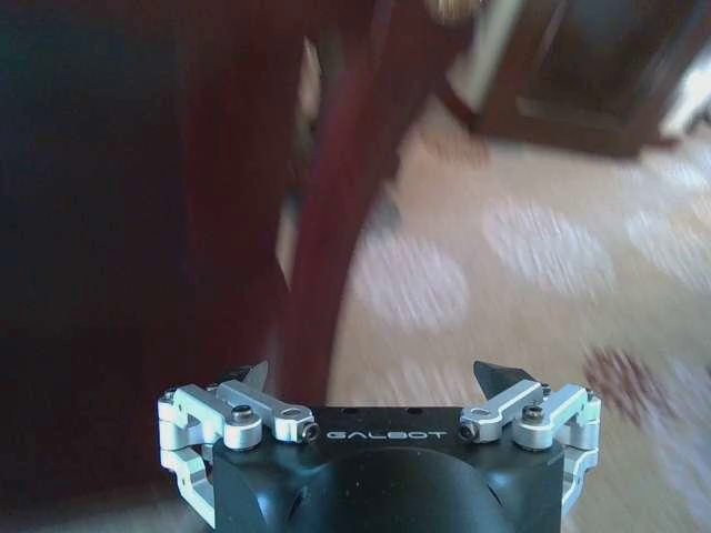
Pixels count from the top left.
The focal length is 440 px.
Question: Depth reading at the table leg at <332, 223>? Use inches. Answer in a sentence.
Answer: The range from the camera to the table leg at <332, 223> is 16.5 inches.

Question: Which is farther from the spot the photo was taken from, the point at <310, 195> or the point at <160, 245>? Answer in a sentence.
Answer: Of the point at <310, 195> and the point at <160, 245>, the one with the larger depth is the point at <160, 245>.

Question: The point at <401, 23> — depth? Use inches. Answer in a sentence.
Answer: The photo places the point at <401, 23> at a depth of 10.0 inches.

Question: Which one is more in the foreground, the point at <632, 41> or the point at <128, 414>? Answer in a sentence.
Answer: Comparing how far the point at <632, 41> and the point at <128, 414> are from the camera, the nearer is the point at <128, 414>.

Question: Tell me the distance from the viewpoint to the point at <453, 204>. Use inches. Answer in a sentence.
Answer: From the lens, the point at <453, 204> is about 56.0 inches away.

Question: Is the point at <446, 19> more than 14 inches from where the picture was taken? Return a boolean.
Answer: False

